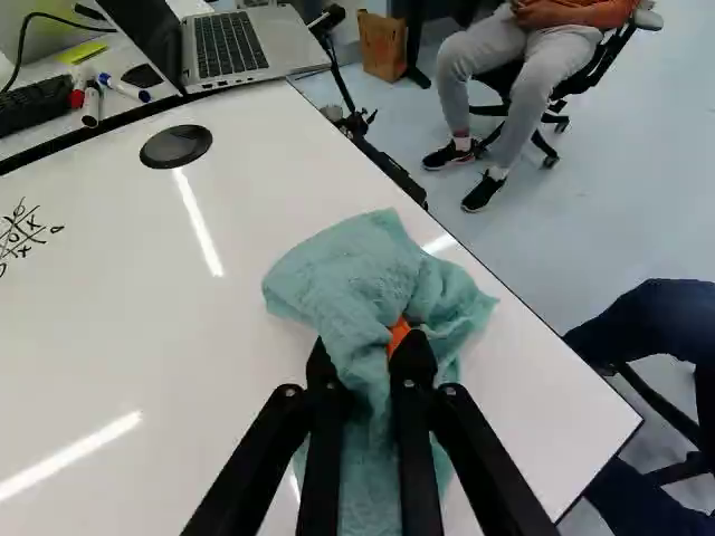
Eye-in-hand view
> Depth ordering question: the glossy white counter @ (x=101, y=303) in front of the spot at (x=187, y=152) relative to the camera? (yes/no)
Yes.
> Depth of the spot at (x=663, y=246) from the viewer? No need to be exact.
Around 120 centimeters.
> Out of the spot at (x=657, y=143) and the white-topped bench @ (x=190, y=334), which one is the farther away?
Looks like the spot at (x=657, y=143).
